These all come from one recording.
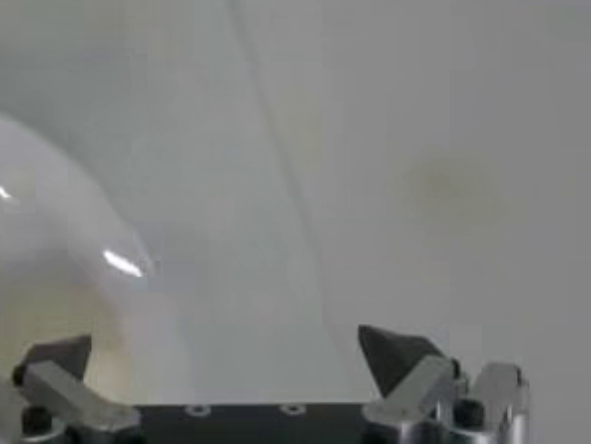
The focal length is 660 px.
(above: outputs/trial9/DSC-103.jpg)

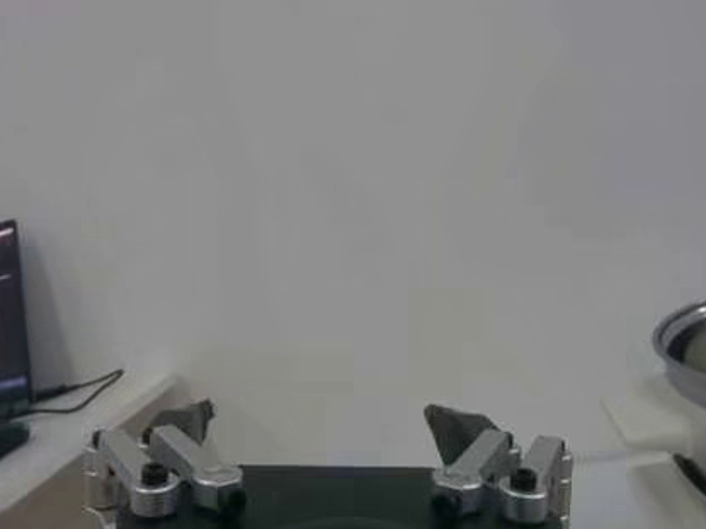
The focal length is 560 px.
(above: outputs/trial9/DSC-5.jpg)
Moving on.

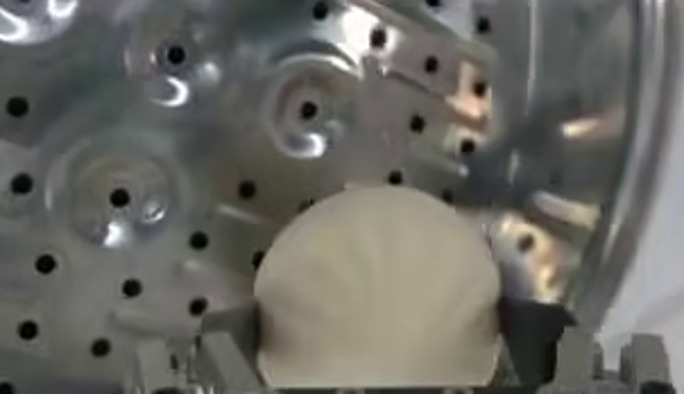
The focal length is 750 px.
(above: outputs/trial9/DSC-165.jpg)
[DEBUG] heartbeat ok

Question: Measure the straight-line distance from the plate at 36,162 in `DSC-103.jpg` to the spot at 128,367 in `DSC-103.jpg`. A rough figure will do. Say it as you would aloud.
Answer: thirteen centimetres

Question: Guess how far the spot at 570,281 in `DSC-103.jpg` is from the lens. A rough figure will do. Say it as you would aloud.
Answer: fifty-one centimetres

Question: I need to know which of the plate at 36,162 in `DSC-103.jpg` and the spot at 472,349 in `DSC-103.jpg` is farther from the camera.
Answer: the spot at 472,349 in `DSC-103.jpg`

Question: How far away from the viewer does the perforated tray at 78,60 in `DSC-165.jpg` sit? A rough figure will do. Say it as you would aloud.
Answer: twenty-four centimetres

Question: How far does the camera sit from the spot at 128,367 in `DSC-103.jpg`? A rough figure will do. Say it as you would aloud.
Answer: thirty-seven centimetres

